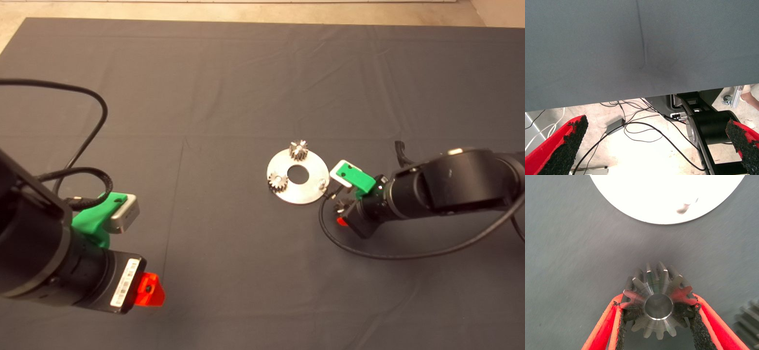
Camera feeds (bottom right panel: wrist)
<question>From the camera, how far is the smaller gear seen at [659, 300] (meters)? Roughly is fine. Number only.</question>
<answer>0.08</answer>
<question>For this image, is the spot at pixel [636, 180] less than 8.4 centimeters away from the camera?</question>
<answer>no</answer>
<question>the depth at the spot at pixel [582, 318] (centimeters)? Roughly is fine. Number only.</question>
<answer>14</answer>
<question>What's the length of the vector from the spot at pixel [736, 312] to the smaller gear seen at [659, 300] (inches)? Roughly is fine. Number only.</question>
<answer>4</answer>
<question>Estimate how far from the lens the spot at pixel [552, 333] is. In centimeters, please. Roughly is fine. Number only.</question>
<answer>14</answer>
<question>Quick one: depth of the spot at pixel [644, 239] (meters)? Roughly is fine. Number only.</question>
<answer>0.13</answer>
